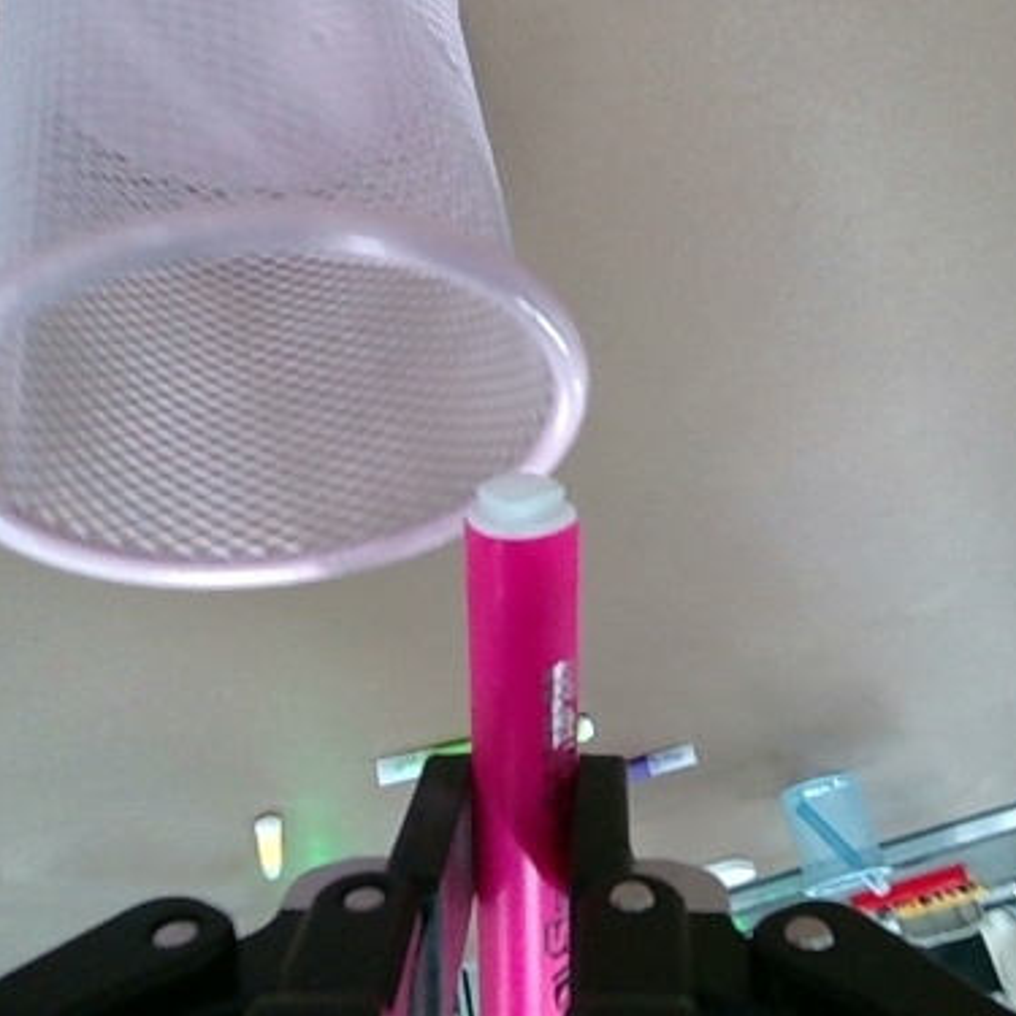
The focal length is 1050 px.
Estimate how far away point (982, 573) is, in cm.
60.4
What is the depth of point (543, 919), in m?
0.147
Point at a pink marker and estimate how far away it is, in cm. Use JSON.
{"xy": [521, 529], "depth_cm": 13.0}
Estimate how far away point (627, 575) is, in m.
0.480
